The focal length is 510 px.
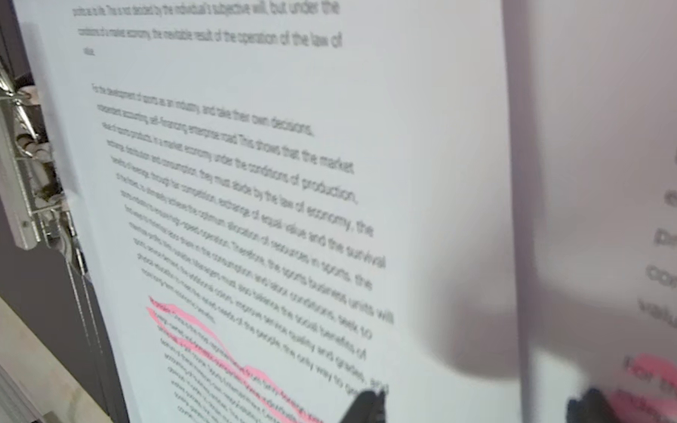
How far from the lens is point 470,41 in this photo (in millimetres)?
81

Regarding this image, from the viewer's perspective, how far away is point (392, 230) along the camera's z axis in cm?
11.3

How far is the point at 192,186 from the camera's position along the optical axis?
174 millimetres

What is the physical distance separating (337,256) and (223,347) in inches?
3.48

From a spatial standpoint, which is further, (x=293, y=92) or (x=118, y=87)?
(x=118, y=87)

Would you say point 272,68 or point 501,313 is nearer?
point 501,313

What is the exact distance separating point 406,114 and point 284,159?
0.140 ft

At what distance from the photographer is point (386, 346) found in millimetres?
130

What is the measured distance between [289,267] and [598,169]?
9.3 centimetres

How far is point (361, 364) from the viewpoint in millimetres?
140

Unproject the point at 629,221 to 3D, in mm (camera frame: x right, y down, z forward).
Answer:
(46, 2, 73)

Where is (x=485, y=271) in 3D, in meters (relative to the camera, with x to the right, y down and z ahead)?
(0.029, 0.011, 0.099)

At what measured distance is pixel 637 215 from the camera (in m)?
0.07

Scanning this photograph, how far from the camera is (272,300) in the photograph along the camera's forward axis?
0.16m

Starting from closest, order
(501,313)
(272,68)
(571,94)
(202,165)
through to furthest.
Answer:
(571,94) < (501,313) < (272,68) < (202,165)

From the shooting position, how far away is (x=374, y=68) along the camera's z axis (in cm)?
9.8

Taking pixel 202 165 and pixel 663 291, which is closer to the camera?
pixel 663 291

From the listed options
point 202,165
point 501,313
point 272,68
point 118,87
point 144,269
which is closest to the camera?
point 501,313

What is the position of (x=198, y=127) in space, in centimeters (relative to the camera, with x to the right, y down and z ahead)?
(-3.7, -2.3, 15.8)

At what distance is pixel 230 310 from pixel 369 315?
2.73 inches

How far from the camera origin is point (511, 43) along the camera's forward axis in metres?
0.08

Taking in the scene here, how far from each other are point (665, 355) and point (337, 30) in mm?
82

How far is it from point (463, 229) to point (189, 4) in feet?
0.30
